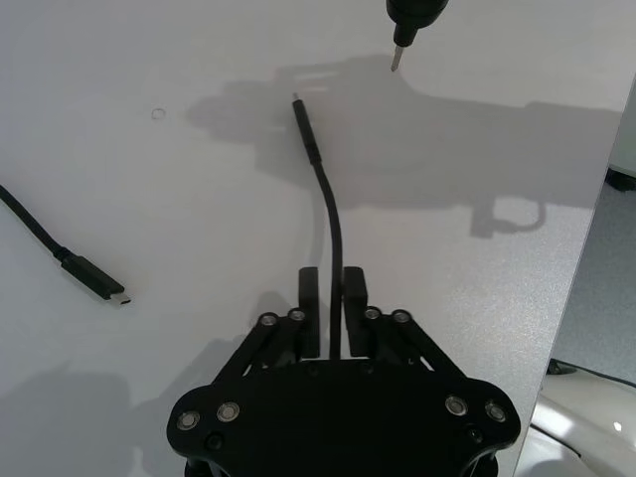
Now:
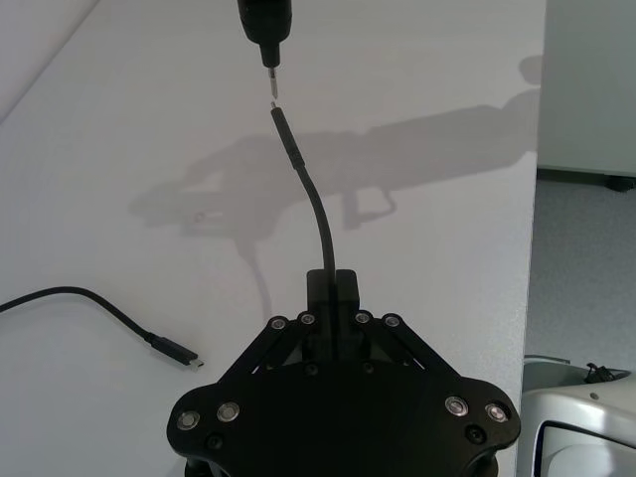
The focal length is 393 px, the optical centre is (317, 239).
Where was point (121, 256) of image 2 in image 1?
[44, 133]
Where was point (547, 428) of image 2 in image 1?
hidden
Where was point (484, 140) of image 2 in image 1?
[555, 90]
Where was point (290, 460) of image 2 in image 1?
on the gripper
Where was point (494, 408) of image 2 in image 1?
on the gripper
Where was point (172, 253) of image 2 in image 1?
[115, 145]
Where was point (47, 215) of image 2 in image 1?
out of view
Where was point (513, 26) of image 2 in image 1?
out of view
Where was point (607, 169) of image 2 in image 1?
[617, 164]
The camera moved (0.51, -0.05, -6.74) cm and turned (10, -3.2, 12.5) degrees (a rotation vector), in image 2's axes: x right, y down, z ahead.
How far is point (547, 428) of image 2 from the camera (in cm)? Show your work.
Match in image 1: hidden, so can't triangulate
Depth by eye ≈ 64.2 cm
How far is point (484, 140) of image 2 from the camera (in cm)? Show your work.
Match in image 1: (555, 90)
Lens distortion: small
Without the rotation = (555, 90) rotated by (-10, 3.2, -12.5) degrees = (540, 112)
Shift in x = 540 - 484 = 56 px
Pixels from centre = 540 - 317 = 223 px
Depth = (focal length · move right - pixels from centre · move ahead) / shift = (393 · 0.51 - 223 · (-6.74)) / 56 = (200.43 - (-1503.02)) / 56 = 1703.45 / 56 = 30.4 cm
